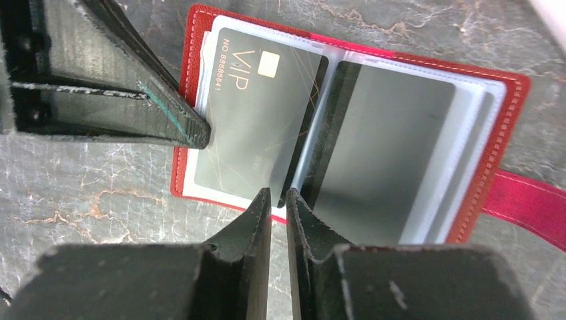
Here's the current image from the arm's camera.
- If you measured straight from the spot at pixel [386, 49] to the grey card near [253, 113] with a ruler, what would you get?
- Looks like 2.9 in.
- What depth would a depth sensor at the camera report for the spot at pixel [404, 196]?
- Approximately 5.5 in.
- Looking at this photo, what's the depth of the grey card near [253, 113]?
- Approximately 6.0 in.
